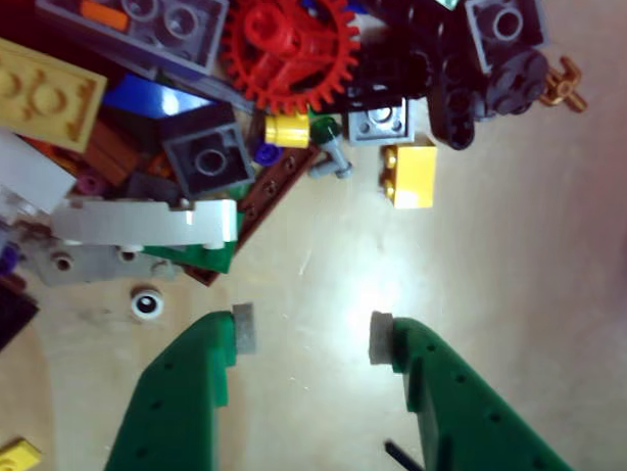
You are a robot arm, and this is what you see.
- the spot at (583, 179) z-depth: 0.128 m
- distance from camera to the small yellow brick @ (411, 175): 0.114 m
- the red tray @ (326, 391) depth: Not in this picture
